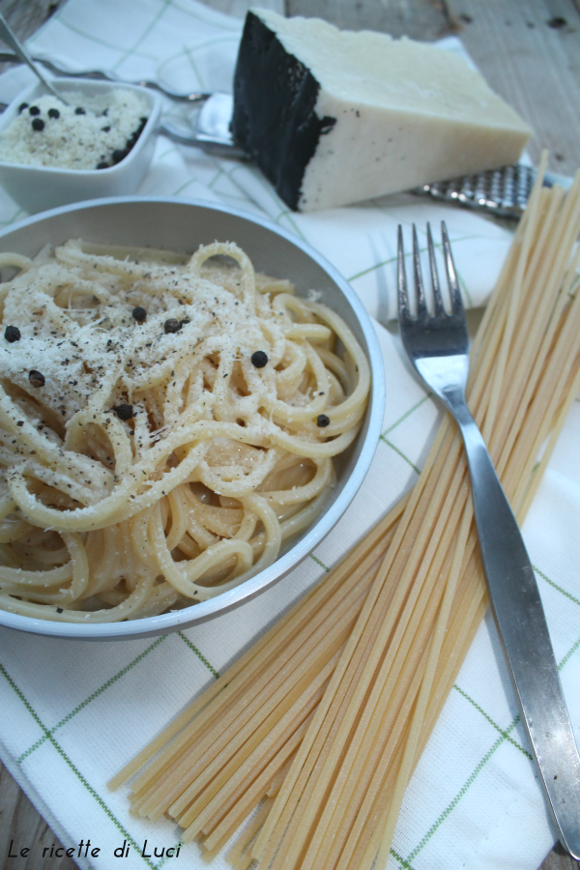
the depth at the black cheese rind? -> 0.345 m
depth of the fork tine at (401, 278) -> 0.322 m
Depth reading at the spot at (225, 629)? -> 0.254 m
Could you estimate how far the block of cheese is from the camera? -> 0.334 m
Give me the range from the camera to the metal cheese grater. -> 0.380 m
